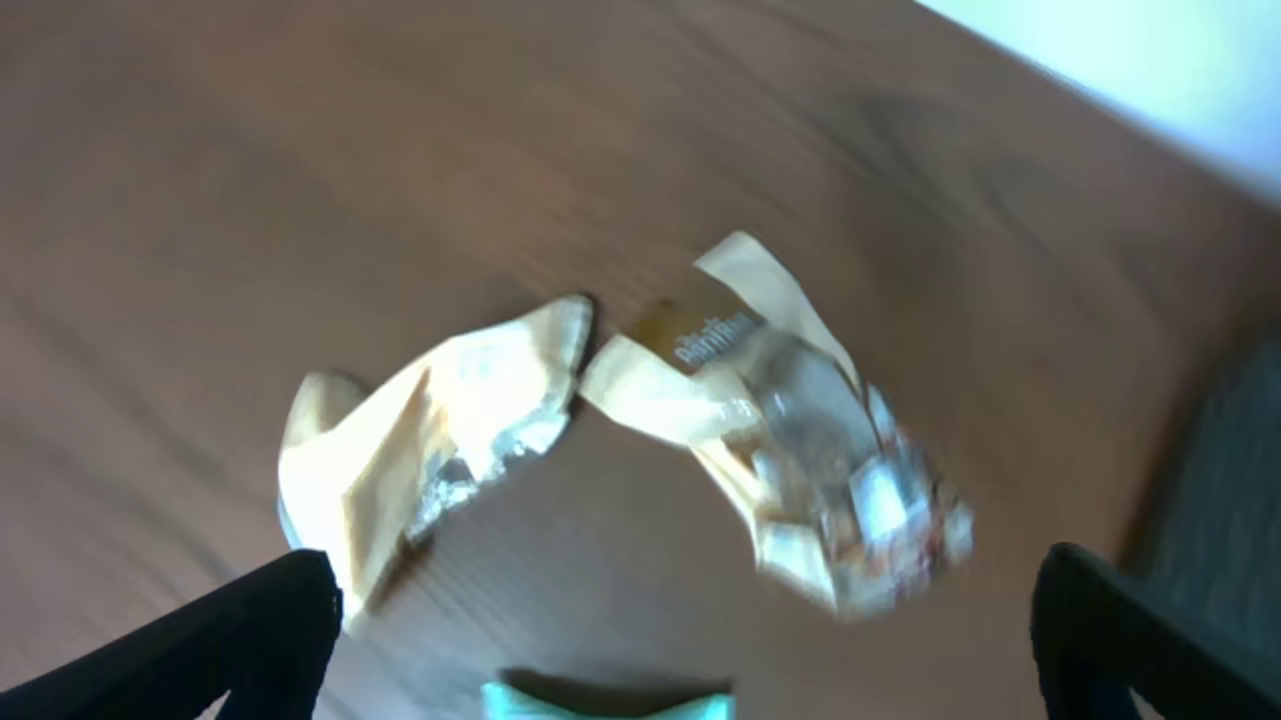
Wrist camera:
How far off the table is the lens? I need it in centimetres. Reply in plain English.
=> The camera is at 39.3 centimetres.
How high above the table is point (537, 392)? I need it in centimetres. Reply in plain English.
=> It's 4.5 centimetres up.
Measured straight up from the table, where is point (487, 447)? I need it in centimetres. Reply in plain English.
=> Its height is 1.7 centimetres.
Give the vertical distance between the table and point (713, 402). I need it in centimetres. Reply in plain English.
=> It's 4.4 centimetres up.
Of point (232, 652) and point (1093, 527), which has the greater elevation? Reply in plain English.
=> Point (232, 652) is higher.
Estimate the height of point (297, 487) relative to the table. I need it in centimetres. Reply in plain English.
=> Its height is 5.6 centimetres.
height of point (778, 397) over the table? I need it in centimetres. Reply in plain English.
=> Its height is 1.9 centimetres.
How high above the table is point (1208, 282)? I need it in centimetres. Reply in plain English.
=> Its height is 0.0 centimetres.
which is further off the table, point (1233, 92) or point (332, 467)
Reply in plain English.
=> It's point (332, 467).
